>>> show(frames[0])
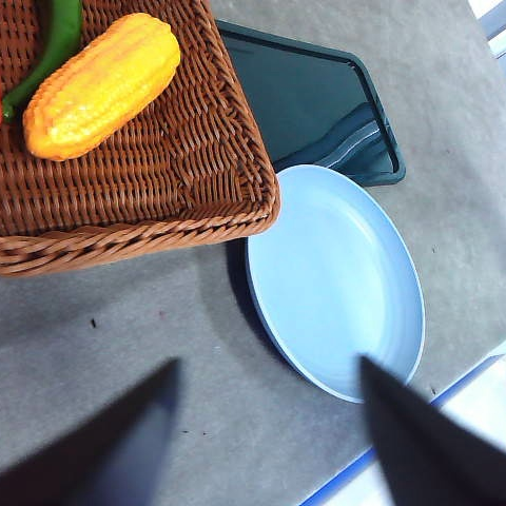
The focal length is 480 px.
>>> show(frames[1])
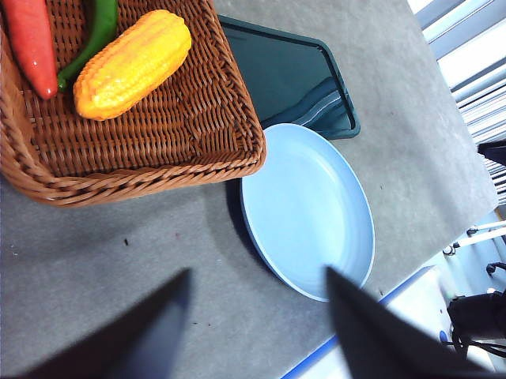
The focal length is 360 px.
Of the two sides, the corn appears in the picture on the left.
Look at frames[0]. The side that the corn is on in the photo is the left.
